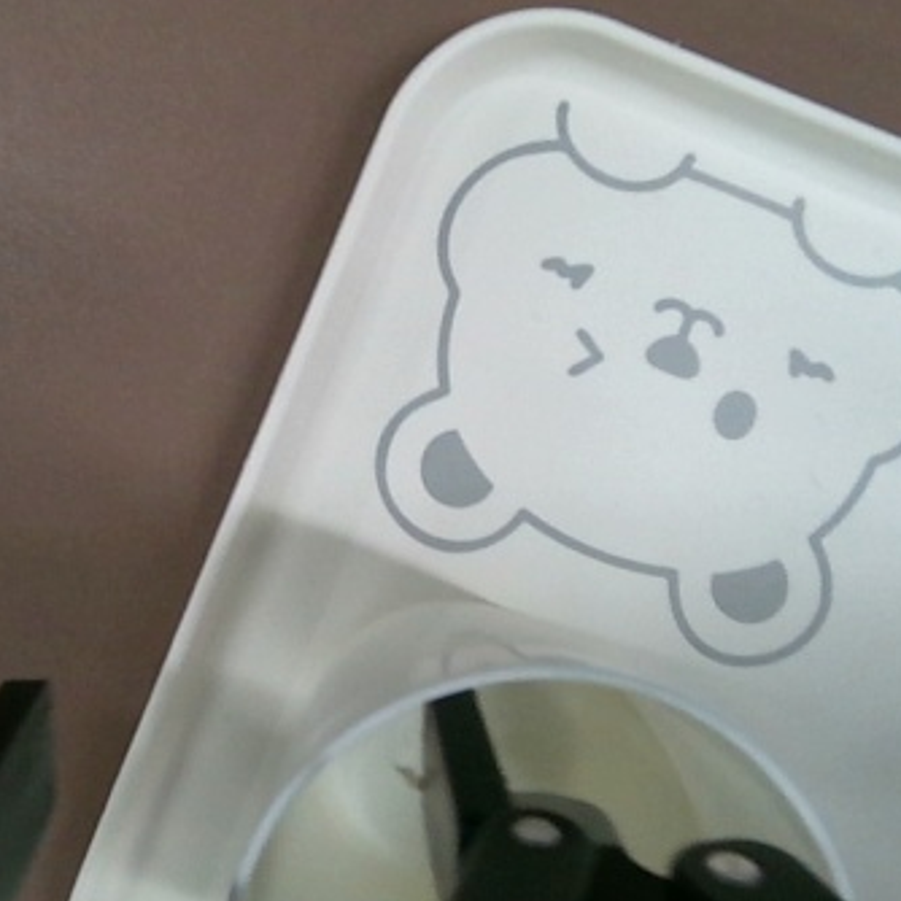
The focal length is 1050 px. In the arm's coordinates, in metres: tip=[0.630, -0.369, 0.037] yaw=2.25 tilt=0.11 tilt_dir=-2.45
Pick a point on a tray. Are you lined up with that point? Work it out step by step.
Tray: at (702, 392)
Spot straight below the gripper: (234, 771)
Error right in the image ≈ 0.089 m
Error up in the image ≈ 0.058 m
Image right, in the arm's axes = (cos(yaw), sin(yaw)) = (cos(2.25), sin(2.25)) = (-0.628, 0.778)
Image up, in the arm's axes = (-sin(yaw), cos(yaw)) = (-0.778, -0.628)
Move = error right × image right + error up × image up = 0.089 × (-0.628, 0.778) + 0.058 × (-0.778, -0.628) = (-0.101, 0.033) m
Target = tip + move = (0.630, -0.369) + (-0.101, 0.033) = (0.529, -0.336) m
Length of the move = √((-0.101)² + 0.033²) = 0.106 m
Lined up (within 0.02 m)? 0.106 ≥ 0.02, so no
